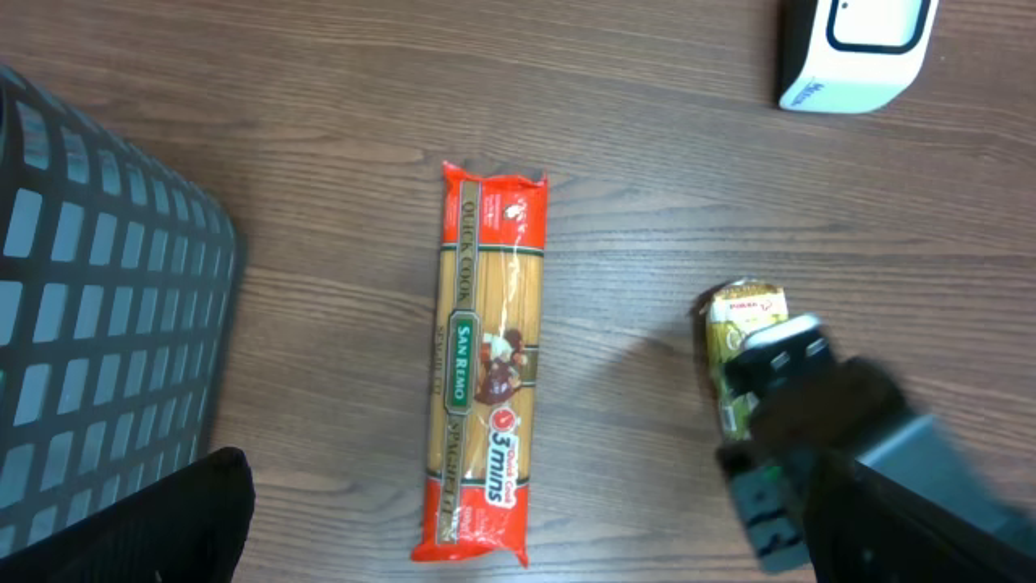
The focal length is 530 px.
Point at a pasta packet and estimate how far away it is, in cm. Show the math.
Position in the image: (494, 217)
Edge pixels: (434, 362), (536, 368)
Apparent size = sqrt((536 - 434)^2 + (368 - 362)^2) = 102 px
Physical size ≈ 8.1 cm
Depth = focal length * physical size / apparent size = 530 * 8.1 / 102 = 42.1 cm
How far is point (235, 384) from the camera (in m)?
0.436
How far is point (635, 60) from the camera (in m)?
0.455
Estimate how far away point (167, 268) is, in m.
0.324
